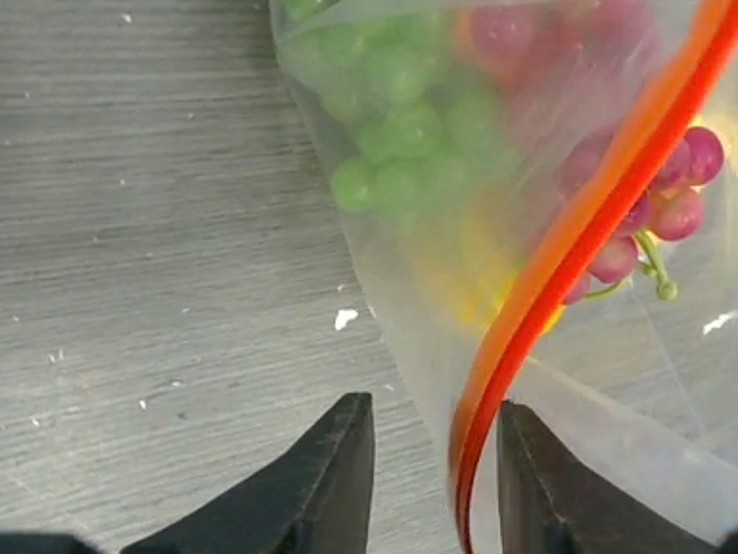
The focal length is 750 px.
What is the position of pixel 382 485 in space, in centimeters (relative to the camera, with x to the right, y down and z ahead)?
(0.6, 9.2, 32.7)

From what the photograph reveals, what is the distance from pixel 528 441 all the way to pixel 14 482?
21.1 cm

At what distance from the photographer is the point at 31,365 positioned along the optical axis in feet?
0.85

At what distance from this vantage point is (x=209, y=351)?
0.29m

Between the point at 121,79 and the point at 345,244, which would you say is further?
the point at 345,244

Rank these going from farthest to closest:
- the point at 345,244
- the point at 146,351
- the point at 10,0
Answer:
the point at 345,244 > the point at 146,351 > the point at 10,0

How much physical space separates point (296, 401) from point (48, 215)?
112 millimetres

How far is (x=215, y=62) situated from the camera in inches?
10.80

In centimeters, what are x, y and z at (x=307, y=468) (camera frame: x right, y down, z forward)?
(-0.8, 2.6, 10.3)

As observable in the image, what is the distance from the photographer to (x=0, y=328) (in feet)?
0.83

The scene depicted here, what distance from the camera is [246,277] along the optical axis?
28.9 cm

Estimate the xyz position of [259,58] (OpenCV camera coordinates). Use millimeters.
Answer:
(-38, -78, 281)

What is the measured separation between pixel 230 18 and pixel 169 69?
2.9 cm

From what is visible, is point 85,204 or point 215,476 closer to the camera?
point 85,204

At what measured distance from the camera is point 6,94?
0.814ft

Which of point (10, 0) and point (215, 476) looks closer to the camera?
point (10, 0)

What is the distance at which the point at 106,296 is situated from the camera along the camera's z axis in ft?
0.88

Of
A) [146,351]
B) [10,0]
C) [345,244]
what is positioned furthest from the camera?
[345,244]

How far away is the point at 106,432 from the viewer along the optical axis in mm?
273

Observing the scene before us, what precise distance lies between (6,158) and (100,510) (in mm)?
125

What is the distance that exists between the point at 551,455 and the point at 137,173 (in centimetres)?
20.1

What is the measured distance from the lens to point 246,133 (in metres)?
0.28
